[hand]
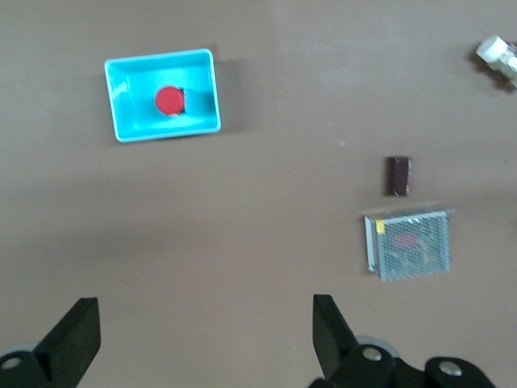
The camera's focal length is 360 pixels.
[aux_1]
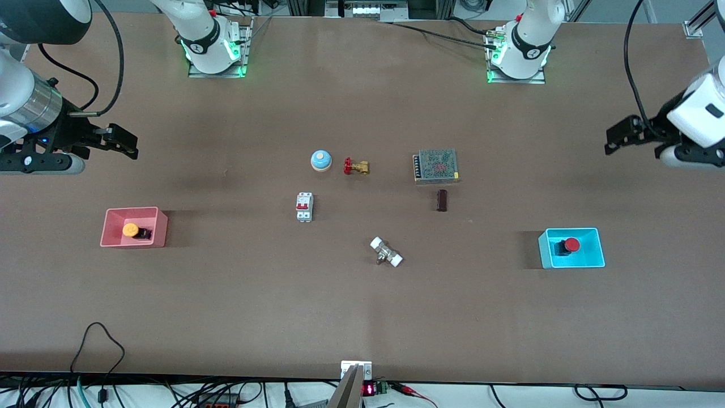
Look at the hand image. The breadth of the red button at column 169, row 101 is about 38 mm.
